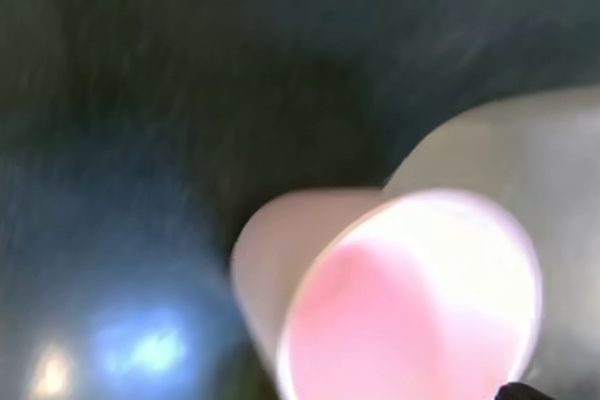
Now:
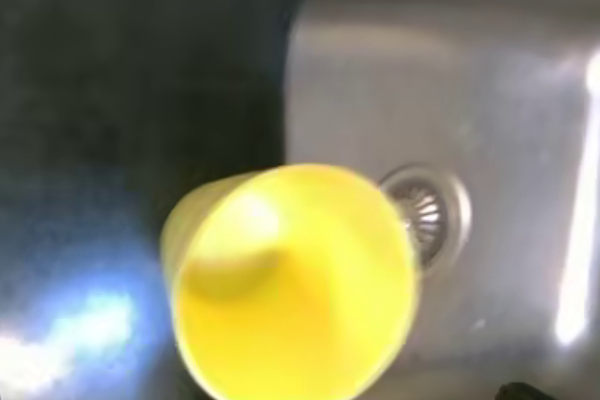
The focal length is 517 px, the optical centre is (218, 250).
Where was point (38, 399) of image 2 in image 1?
out of view
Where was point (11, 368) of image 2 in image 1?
out of view
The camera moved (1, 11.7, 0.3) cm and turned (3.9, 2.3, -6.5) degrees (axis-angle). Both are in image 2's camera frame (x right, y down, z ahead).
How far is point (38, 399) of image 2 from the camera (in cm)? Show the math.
In image 1: out of view, so can't triangulate
Depth by eye ≈ 23.6 cm
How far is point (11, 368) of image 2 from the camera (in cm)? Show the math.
In image 1: out of view, so can't triangulate
Depth by eye ≈ 23.0 cm
